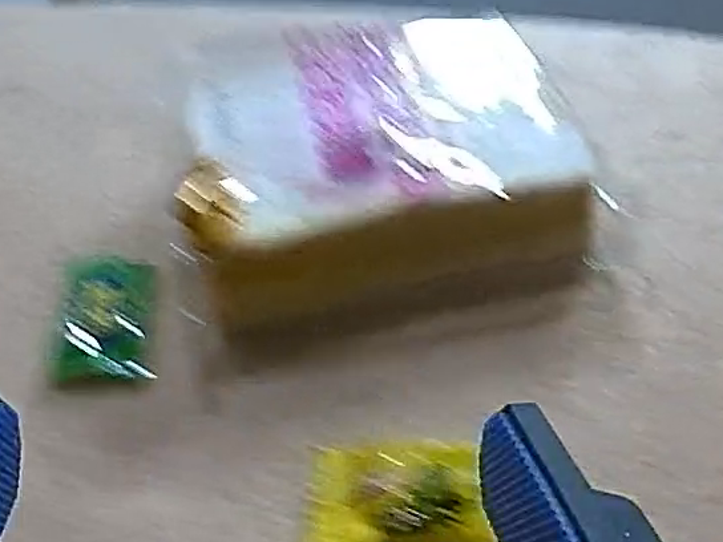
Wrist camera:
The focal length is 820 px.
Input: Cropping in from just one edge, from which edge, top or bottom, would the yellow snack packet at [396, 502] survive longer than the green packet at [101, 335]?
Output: top
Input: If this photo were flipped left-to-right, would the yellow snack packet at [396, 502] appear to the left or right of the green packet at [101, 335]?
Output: left
